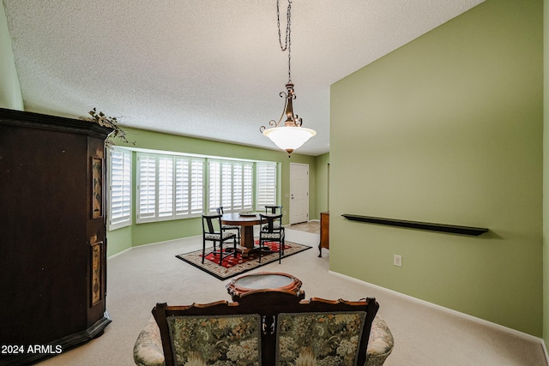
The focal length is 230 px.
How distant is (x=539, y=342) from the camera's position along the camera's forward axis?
6.36 feet

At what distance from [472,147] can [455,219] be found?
0.75m

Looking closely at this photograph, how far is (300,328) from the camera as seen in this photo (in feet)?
3.34

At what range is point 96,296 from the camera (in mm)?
2102

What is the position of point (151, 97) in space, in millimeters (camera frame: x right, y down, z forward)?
(-1843, -1284, 3469)

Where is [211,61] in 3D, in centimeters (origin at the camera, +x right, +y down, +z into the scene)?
(-75, -144, 275)

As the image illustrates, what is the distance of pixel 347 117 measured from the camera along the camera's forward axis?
334cm

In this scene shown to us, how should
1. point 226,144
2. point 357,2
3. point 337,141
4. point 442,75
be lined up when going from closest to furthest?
point 357,2, point 442,75, point 337,141, point 226,144

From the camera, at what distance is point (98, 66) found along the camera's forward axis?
8.77ft

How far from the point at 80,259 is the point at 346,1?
316 cm

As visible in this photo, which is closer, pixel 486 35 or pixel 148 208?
pixel 486 35

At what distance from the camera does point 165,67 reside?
2.79m

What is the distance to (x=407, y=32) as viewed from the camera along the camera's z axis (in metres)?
2.54

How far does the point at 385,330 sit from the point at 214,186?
562 cm

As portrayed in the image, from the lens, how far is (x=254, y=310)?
3.33 feet

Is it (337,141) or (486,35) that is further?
(337,141)

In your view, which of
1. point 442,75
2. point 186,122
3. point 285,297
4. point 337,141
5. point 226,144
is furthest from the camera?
point 226,144

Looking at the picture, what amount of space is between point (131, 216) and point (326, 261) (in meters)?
4.05

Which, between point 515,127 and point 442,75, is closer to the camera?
point 515,127

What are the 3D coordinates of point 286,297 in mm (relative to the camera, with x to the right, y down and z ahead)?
(50, 496, 1008)

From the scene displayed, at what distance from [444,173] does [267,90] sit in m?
2.54

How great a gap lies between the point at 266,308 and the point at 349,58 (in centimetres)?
300

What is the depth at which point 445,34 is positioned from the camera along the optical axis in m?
2.46
